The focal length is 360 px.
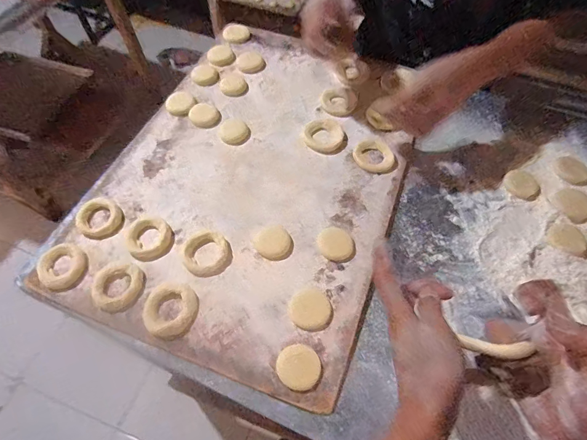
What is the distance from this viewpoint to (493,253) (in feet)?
1.66

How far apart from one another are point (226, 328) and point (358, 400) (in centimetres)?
17.5

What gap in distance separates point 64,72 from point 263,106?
5.130 feet

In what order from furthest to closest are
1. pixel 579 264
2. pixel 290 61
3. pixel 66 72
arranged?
pixel 66 72 > pixel 290 61 > pixel 579 264

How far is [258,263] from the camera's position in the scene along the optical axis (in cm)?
48.6

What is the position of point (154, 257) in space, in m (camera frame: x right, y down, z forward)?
(-0.188, 0.051, 0.485)

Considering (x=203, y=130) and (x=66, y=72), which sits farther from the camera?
(x=66, y=72)

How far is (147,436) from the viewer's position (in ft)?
3.98

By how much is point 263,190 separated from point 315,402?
0.30 metres

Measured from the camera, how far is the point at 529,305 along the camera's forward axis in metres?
0.28

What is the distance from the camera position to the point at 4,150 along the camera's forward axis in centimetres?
141.2

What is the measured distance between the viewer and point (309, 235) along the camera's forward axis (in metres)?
0.51

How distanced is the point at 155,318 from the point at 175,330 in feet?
0.11

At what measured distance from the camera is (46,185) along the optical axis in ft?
5.05

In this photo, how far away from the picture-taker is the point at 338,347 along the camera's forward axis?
1.407ft

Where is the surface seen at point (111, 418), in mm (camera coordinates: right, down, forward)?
(-652, 711, 1281)

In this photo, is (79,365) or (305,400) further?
(79,365)

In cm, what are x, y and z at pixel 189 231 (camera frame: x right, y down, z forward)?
(-14.7, 1.7, 50.7)

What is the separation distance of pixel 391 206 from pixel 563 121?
39.1 cm

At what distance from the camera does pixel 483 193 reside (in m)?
0.56

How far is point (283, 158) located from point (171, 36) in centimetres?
233.8

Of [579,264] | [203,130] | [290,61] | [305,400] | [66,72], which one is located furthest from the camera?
[66,72]

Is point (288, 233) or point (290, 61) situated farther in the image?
point (290, 61)
